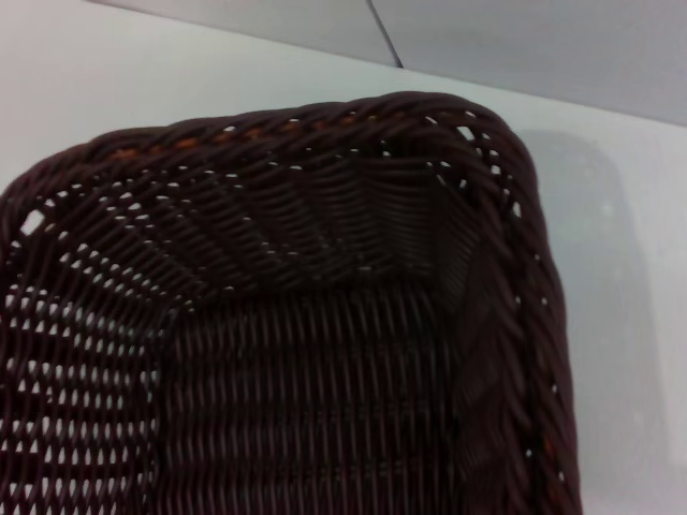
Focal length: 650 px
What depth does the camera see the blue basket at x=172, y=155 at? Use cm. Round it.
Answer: I can't answer that: there isn't a blue basket in the photo.
